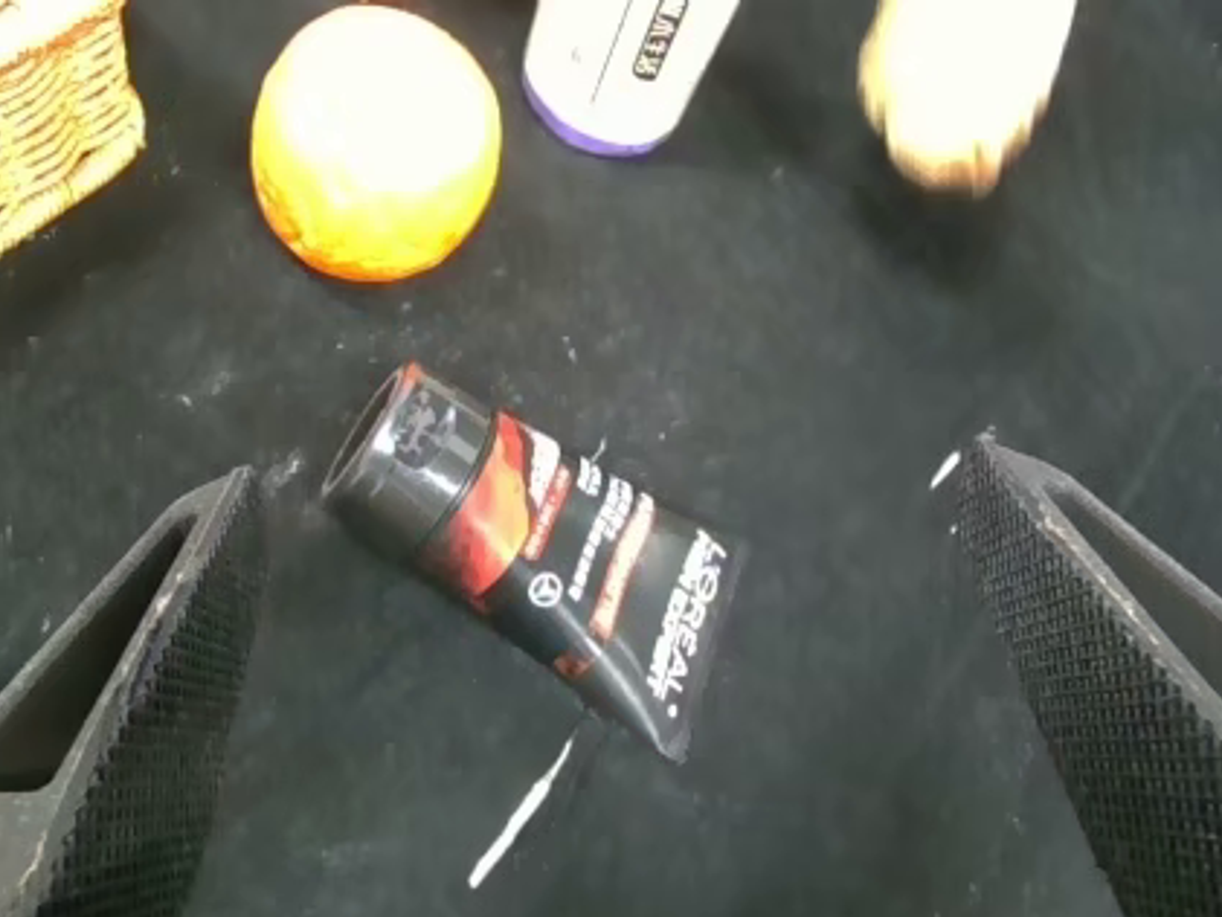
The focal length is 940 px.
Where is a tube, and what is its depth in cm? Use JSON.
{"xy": [596, 576], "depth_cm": 26.3}
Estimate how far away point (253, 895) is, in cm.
23.3
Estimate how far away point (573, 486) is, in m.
0.262
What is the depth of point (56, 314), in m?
0.272
